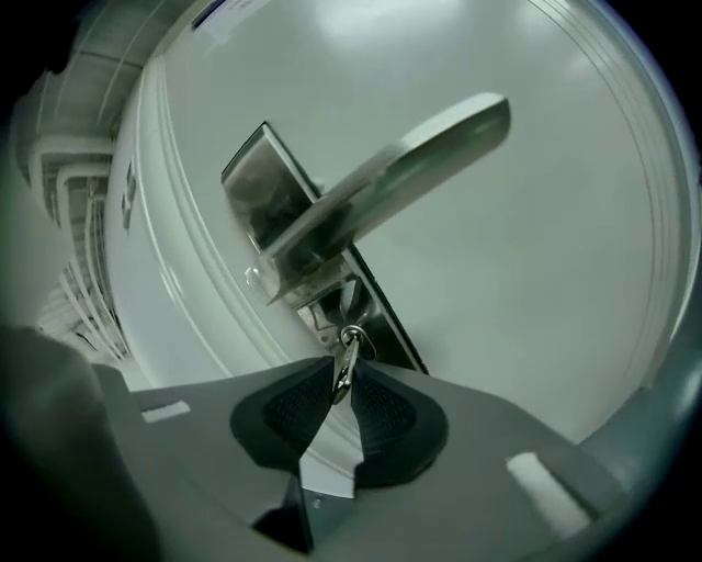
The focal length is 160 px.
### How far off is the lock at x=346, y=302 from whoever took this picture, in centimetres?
12.4cm or so.

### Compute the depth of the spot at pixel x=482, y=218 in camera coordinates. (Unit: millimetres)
96mm.

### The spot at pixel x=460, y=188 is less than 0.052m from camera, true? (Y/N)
N

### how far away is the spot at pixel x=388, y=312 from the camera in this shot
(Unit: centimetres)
Maybe 12.9cm.

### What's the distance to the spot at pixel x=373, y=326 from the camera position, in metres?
0.125m or so.

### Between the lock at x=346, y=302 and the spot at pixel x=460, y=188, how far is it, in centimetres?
They're about 11.6cm apart.

